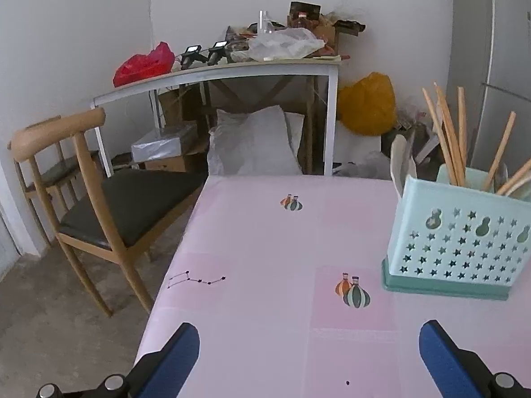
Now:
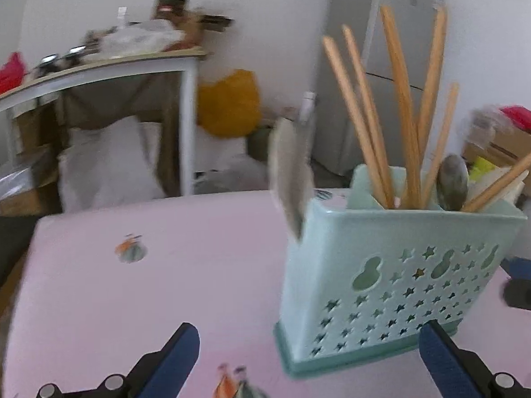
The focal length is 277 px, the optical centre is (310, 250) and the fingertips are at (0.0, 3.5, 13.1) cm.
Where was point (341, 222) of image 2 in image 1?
[420, 186]
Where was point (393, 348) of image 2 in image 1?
[454, 290]
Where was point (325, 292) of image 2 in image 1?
[409, 226]
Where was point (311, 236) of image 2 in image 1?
[405, 195]
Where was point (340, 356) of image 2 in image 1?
[418, 281]
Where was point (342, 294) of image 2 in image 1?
[420, 229]
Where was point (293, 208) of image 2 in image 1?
[401, 182]
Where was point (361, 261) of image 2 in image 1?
[430, 210]
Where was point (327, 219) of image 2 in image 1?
[413, 184]
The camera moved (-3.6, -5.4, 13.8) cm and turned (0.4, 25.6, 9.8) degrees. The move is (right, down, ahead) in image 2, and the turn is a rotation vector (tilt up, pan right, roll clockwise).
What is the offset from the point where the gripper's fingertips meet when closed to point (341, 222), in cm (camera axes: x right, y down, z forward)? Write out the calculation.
Same point in image 1: (420, 186)
Lens distortion: too large to triangulate
Depth by eye ≈ 12.7 cm
Right of the camera = (x − centre x) × depth ÷ focal length = (341 − 310) × 12.7 ÷ 277 = 1.4 cm
Down from the camera = (y − centre y) × depth ÷ focal length = (222 − 250) × 12.7 ÷ 277 = -1.3 cm
From the fingertips = (right, down, depth) − fingertips = (1.4, -1.3, 12.7) − (0.0, 3.5, 13.1) = (1.4, -4.8, -0.4) cm
Between the fingers? no
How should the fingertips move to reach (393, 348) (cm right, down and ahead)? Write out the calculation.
Same point in image 1: (454, 290)
Lens distortion: too large to triangulate
Depth by eye ≈ 22.9 cm
Right of the camera ≈ 7.5 cm
Down from the camera ≈ 8.9 cm
From the fingertips = (right, down, depth) − fingertips = (7.5, 8.9, 22.9) − (0.0, 3.5, 13.1) = (7.5, 5.4, 9.8) cm
Between the fingers? no
